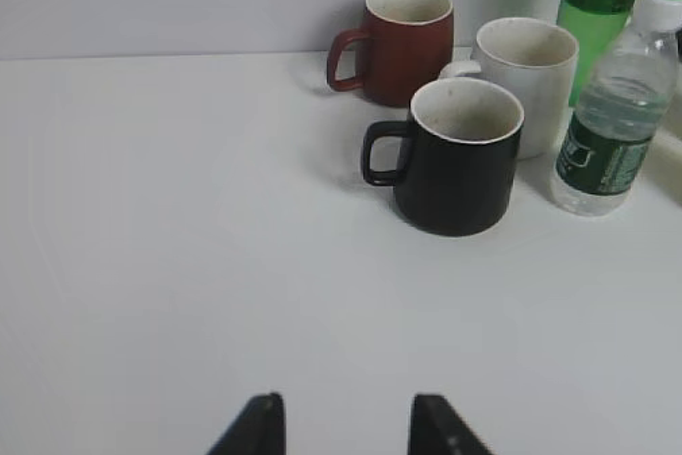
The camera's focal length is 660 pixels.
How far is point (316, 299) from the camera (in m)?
0.45
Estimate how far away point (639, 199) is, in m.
0.53
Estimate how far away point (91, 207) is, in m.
0.51
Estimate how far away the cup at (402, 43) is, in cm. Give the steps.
True size ≈ 9.2 cm
Edge pixels: (351, 29), (450, 57)
Size in the image = √((450 − 351)² + (57 − 29)²) = 103 px
Distance = focal length × true size / size in the image = 660 × 9.2 / 103 = 59.0 cm
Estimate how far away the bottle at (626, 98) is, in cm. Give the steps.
True size ≈ 5.3 cm
Edge pixels: (589, 82), (662, 114)
Size in the image = √((662 − 589)² + (114 − 82)²) = 80 px
Distance = focal length × true size / size in the image = 660 × 5.3 / 80 = 43.7 cm
